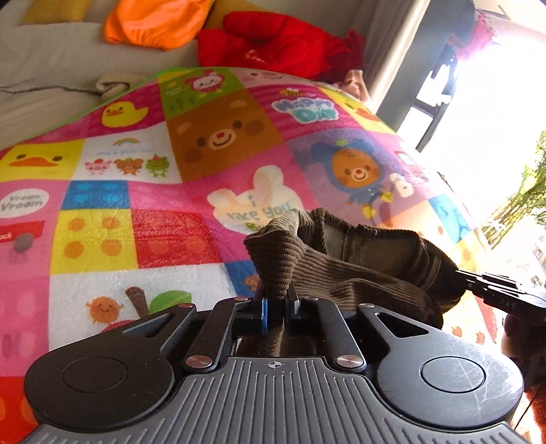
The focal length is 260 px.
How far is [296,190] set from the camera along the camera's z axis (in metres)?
0.41

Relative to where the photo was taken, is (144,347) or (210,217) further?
(210,217)

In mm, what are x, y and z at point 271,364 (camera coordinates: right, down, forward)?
(-1, 36, 60)

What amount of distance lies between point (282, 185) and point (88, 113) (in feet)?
1.72

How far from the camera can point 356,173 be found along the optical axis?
41.0 centimetres

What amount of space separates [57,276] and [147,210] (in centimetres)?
14.6

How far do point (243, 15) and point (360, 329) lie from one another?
0.97 meters

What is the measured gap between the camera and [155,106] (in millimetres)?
516

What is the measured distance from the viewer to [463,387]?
41 mm

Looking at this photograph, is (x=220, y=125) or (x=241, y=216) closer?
(x=241, y=216)

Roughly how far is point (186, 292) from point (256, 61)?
694mm

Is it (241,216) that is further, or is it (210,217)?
(241,216)

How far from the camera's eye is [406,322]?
8.0 centimetres

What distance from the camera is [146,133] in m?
0.47

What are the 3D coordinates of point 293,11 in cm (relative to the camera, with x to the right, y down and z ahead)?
(8.5, -95.1, 83.7)

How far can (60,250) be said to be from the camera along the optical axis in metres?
0.19

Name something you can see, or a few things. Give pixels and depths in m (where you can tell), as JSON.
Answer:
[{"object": "brown corduroy garment", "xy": [357, 270]}, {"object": "bright window", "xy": [495, 119]}, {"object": "colourful cartoon play mat", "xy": [137, 191], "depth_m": 0.328}]

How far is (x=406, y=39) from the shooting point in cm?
60.4
